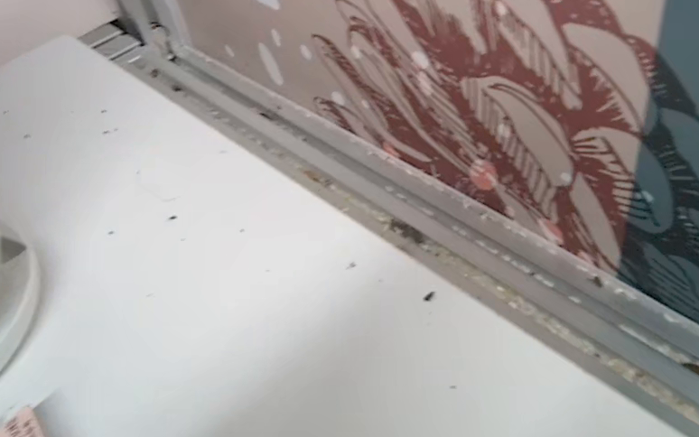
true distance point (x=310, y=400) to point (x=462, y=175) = 176 mm.
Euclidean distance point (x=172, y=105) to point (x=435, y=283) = 221 mm.
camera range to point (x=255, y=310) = 271 mm.
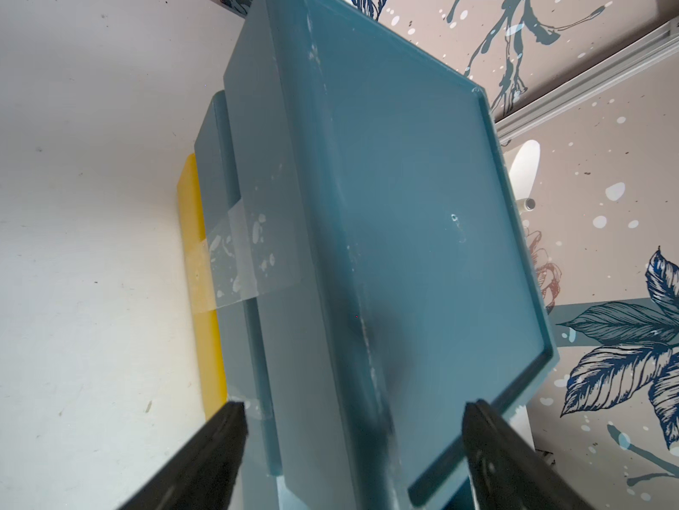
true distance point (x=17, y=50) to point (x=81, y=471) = 310 mm.
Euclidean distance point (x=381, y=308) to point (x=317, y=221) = 39 mm.
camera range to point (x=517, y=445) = 70 mm.
